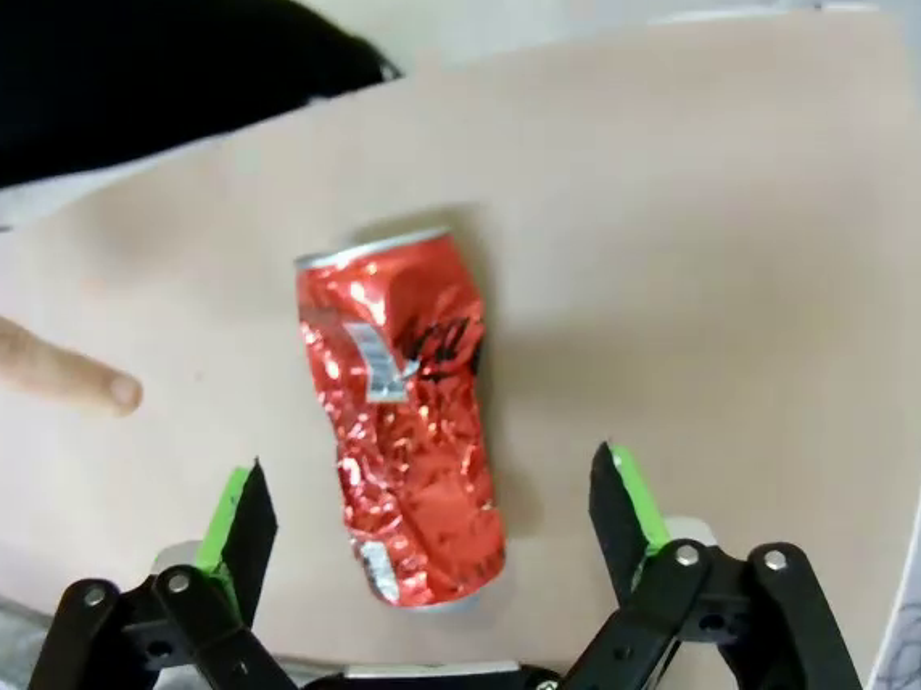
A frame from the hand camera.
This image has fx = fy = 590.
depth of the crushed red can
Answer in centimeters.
16.5 cm
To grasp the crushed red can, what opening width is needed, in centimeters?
4.7 cm
